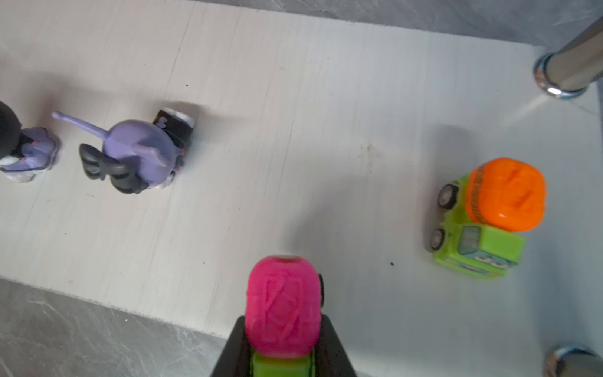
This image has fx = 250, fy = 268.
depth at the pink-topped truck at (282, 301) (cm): 8.0
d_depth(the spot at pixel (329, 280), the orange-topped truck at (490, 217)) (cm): 2.1
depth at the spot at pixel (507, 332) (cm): 13.4
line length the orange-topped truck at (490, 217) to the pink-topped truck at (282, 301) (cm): 9.8
